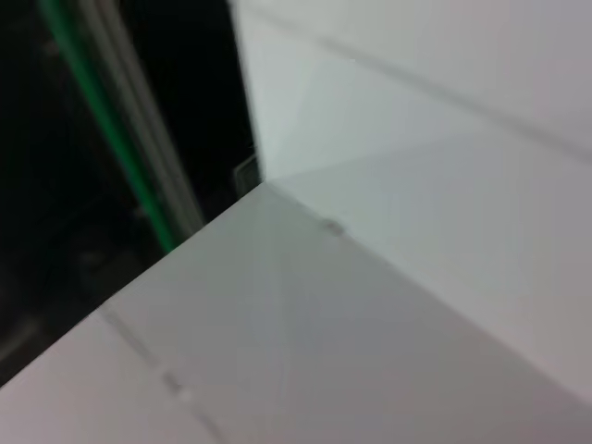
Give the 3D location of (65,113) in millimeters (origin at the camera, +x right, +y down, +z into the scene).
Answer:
(-1112, -520, 2653)

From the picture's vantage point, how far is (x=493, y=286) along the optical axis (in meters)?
0.824

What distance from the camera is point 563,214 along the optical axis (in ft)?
2.130

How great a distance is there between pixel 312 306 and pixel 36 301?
257.9 cm

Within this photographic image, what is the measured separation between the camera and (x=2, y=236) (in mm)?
2790

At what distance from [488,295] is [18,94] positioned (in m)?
2.328

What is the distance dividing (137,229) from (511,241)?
277.8 centimetres

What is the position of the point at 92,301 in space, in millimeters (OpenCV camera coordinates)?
(-1221, 450, 3291)

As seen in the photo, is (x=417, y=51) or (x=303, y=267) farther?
(x=303, y=267)

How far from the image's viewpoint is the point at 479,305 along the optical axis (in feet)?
2.884

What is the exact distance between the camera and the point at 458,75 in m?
0.643

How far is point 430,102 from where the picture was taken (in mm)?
702

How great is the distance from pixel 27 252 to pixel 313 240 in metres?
2.351

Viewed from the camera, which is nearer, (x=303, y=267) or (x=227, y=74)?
(x=303, y=267)

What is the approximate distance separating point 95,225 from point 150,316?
7.311 feet

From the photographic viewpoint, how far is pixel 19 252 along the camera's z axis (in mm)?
2901

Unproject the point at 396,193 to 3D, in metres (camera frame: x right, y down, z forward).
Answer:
(0.146, -0.047, 0.870)

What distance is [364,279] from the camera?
39.24 inches

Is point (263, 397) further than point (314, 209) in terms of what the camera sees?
No

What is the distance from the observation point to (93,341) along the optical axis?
995mm

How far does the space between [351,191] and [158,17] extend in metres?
1.933

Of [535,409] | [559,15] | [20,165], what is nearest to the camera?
[559,15]

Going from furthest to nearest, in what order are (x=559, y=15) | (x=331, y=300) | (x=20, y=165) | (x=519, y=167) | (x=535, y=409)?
(x=20, y=165) > (x=331, y=300) > (x=535, y=409) > (x=519, y=167) > (x=559, y=15)
